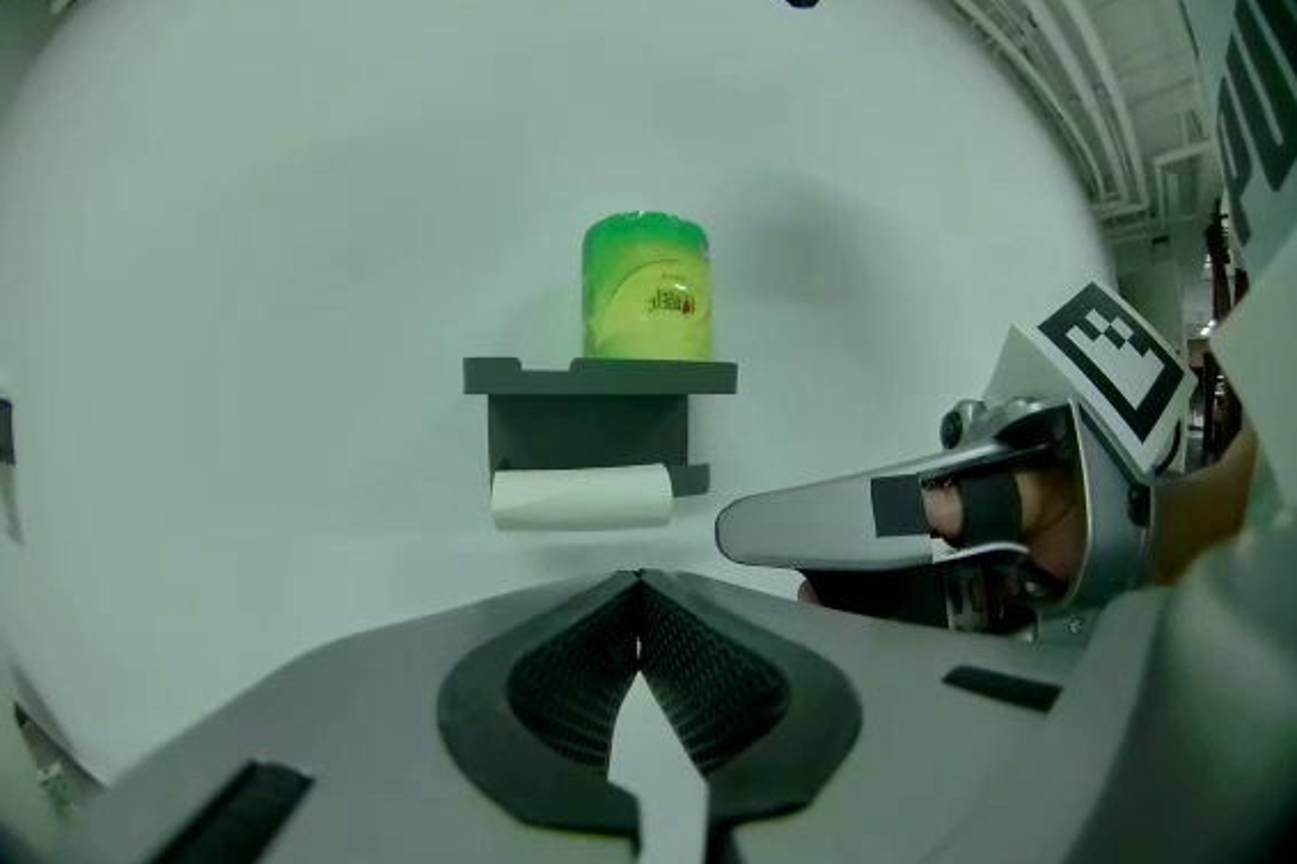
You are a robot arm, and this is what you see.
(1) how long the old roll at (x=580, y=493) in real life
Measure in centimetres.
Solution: Maybe 10.2 centimeters.
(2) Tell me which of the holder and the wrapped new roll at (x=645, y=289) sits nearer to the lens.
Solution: Closer: the wrapped new roll
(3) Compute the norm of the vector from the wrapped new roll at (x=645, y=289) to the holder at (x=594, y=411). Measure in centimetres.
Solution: It comes to 11.9 centimeters.
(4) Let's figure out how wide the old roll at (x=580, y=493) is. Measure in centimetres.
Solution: That'd be about 3.4 centimeters.
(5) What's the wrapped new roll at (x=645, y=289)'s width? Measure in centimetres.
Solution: I'd estimate 8.3 centimeters.
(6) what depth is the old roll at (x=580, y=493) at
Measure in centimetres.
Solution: The old roll at (x=580, y=493) sits about 19.1 centimeters away.
